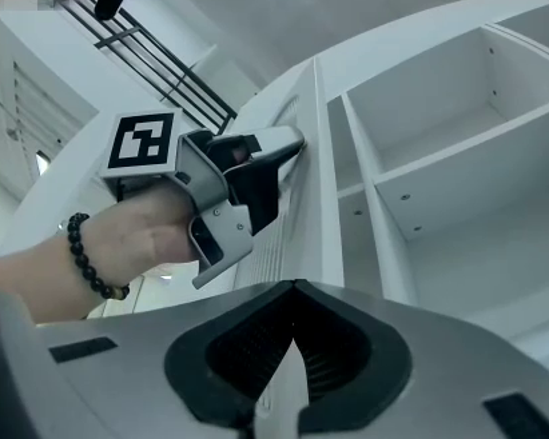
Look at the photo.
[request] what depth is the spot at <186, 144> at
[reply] The range from the camera to the spot at <186, 144> is 0.146 m.
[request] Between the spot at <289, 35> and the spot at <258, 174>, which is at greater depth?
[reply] Seen from the camera, of the spot at <289, 35> and the spot at <258, 174> the further one is the spot at <289, 35>.
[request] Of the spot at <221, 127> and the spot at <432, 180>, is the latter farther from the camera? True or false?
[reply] false
